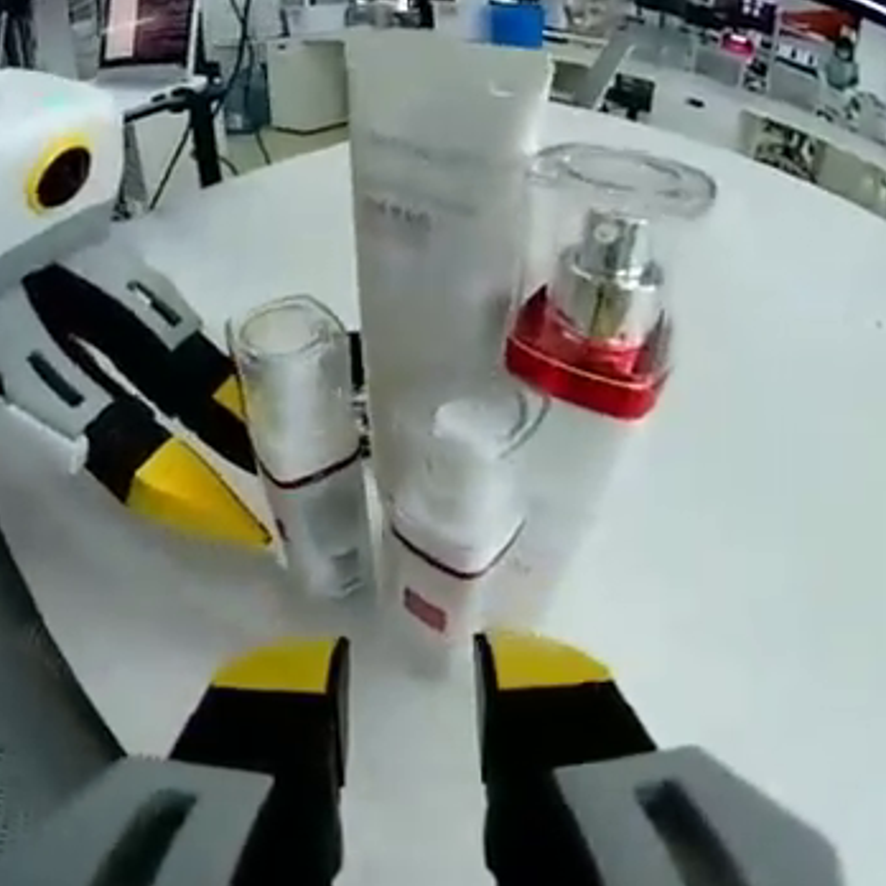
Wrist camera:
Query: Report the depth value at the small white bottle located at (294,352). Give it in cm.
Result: 13.1 centimetres.
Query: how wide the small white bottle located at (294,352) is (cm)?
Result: 3.1 centimetres.
